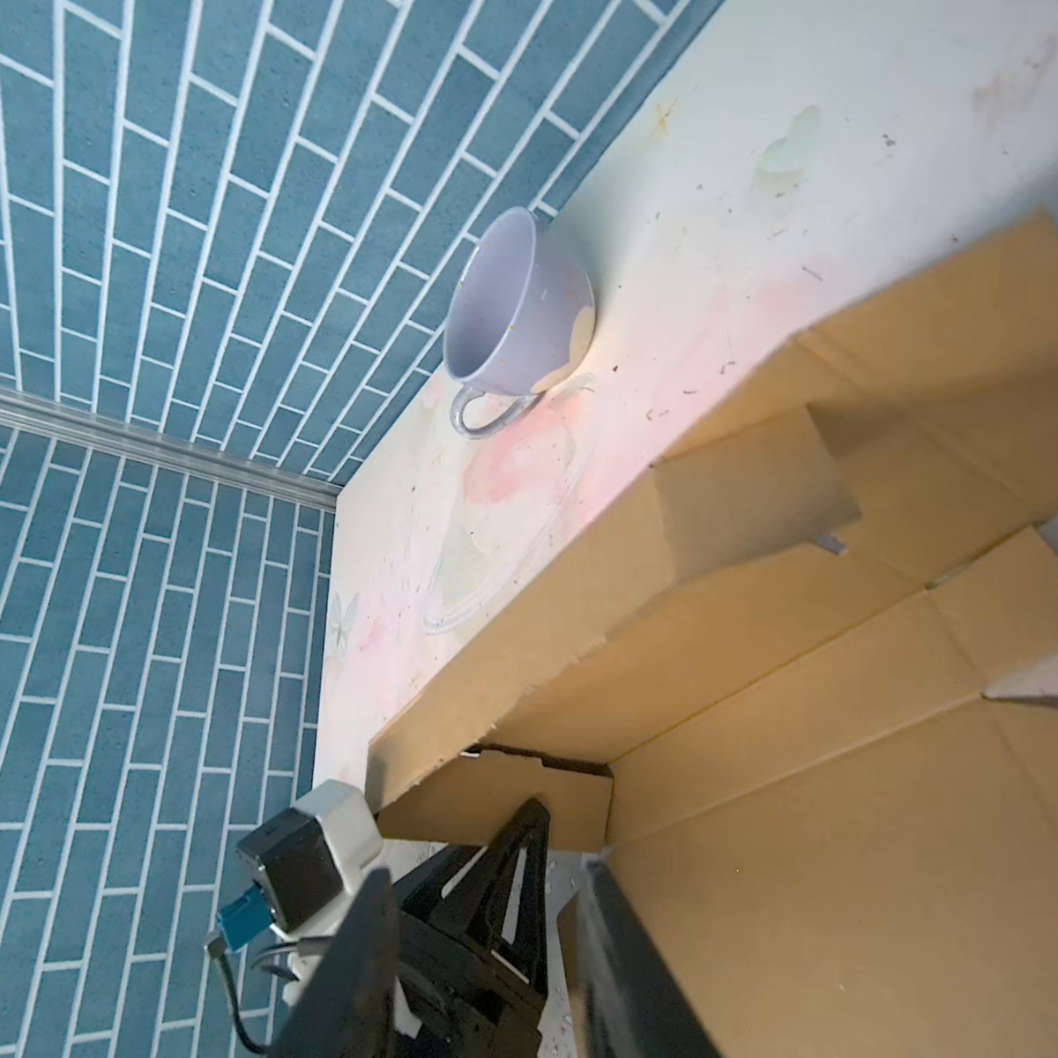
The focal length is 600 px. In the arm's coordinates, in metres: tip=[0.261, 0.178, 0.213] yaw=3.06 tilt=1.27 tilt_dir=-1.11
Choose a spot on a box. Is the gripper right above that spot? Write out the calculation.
Box: pixel (913, 868)
Where the gripper would land: (1013, 889)
Gap right in the image ≈ -0.028 m
Gap up in the image ≈ 0.007 m
Image right, in the arm's axes = (cos(yaw), sin(yaw)) = (cos(3.06), sin(3.06)) = (-0.997, 0.082)
Image up, in the arm's axes = (-sin(yaw), cos(yaw)) = (-0.082, -0.997)
Move = gap right · image right + gap up · image up = -0.028 · (-0.997, 0.082) + 0.007 · (-0.082, -0.997) = (0.027, -0.009) m
Goal = tip + move = (0.261, 0.178) + (0.027, -0.009) = (0.288, 0.169) m
Distance to move = √(0.027² + (-0.009)²) = 0.028 m
Lined up (within 0.02 m)? 0.028 ≥ 0.02, so no
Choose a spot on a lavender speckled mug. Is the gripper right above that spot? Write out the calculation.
Lavender speckled mug: pixel (519, 317)
Where the gripper would land: (1013, 889)
Gap right in the image ≈ -0.126 m
Gap up in the image ≈ 0.308 m
Image right, in the arm's axes = (cos(yaw), sin(yaw)) = (cos(3.06), sin(3.06)) = (-0.997, 0.082)
Image up, in the arm's axes = (-sin(yaw), cos(yaw)) = (-0.082, -0.997)
Move = gap right · image right + gap up · image up = -0.126 · (-0.997, 0.082) + 0.308 · (-0.082, -0.997) = (0.100, -0.317) m
Goal = tip + move = (0.261, 0.178) + (0.100, -0.317) = (0.361, -0.139) m
Distance to move = √(0.100² + (-0.317)²) = 0.332 m
Lined up (within 0.02 m)? 0.332 ≥ 0.02, so no
